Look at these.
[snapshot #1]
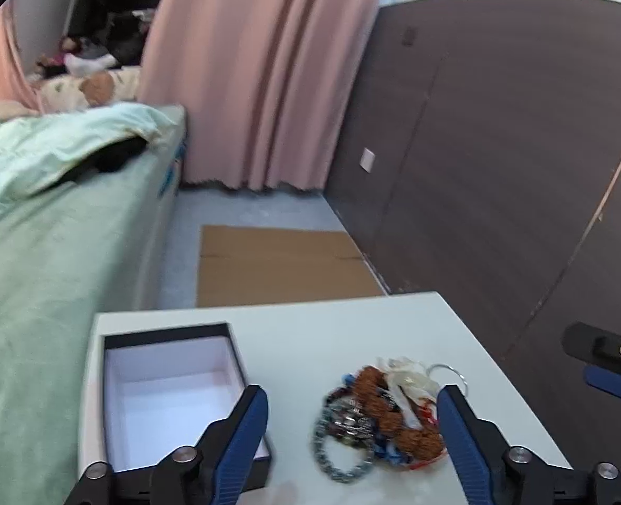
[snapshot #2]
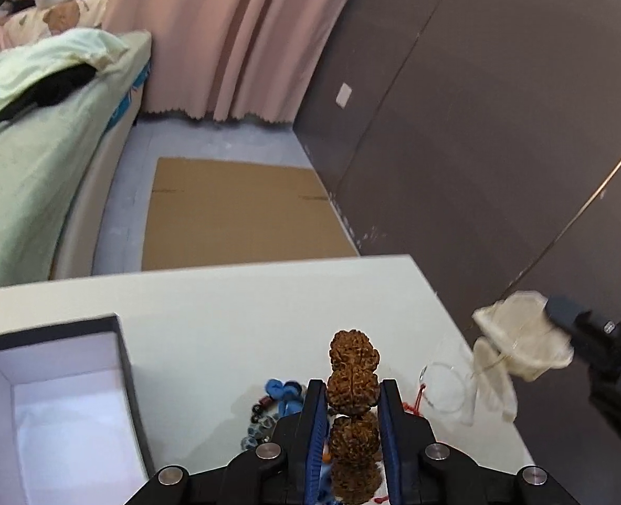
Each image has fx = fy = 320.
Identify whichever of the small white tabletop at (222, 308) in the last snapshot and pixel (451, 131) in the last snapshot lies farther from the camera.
Pixel (451, 131) in the last snapshot.

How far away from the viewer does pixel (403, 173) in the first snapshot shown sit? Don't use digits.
One hundred fourteen centimetres.

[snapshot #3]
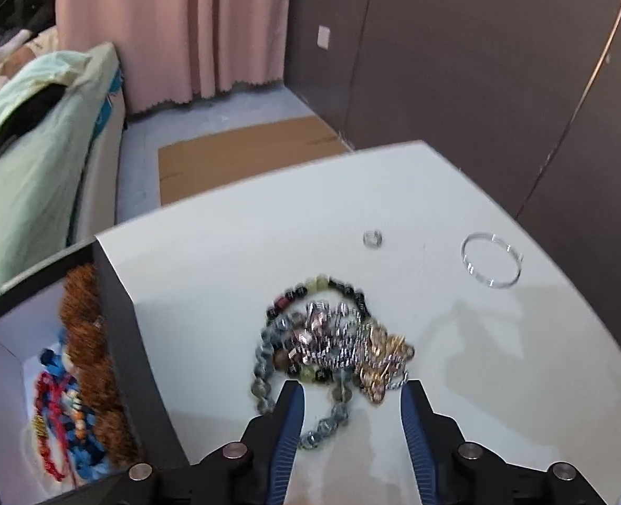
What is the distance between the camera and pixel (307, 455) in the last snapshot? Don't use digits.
Thirteen centimetres.

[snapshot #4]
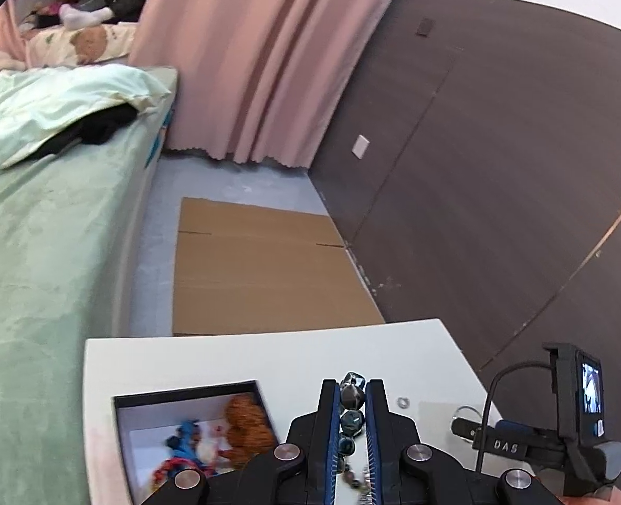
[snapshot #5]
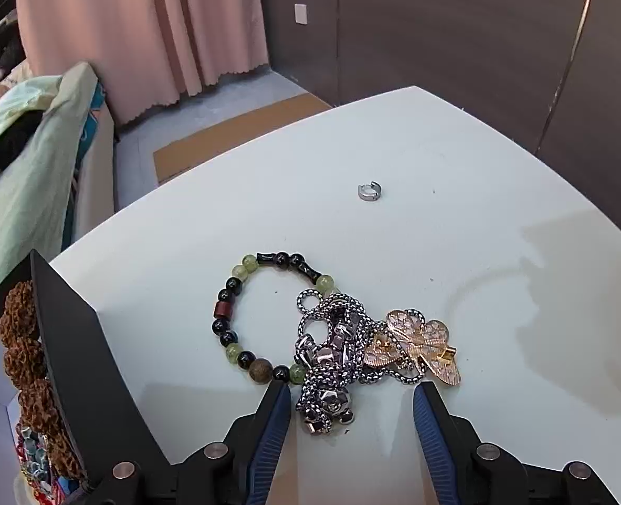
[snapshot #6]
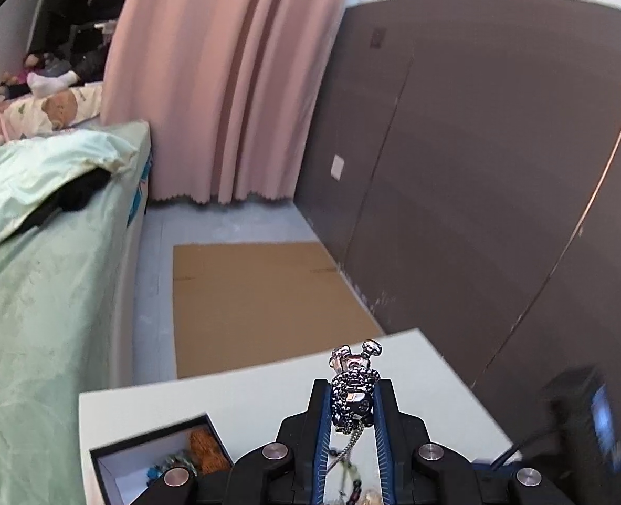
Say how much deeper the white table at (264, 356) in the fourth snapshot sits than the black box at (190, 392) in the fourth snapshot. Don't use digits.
Eleven centimetres.

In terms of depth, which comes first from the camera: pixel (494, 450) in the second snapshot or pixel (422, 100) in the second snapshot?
Pixel (494, 450) in the second snapshot.

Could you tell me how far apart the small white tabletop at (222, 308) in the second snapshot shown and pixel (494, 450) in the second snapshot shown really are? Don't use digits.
Twenty-seven centimetres.

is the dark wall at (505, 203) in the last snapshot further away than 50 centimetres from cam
Yes.

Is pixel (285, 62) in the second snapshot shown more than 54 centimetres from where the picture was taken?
Yes.

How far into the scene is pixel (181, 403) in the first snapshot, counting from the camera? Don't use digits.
Twenty-three centimetres.

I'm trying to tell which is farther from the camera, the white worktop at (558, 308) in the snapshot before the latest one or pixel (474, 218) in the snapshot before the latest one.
Pixel (474, 218) in the snapshot before the latest one.

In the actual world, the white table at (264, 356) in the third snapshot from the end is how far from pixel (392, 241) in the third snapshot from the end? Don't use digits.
Eighty-seven centimetres.

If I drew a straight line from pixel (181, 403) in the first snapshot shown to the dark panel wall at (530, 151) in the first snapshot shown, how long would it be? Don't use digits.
Eighty-three centimetres.

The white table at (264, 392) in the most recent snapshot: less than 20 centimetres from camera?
No.

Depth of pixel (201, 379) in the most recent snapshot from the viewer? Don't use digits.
Thirty centimetres.

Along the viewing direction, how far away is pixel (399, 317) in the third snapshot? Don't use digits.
Nineteen centimetres.

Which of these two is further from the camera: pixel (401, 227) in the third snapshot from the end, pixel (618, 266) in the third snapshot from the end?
Pixel (401, 227) in the third snapshot from the end.

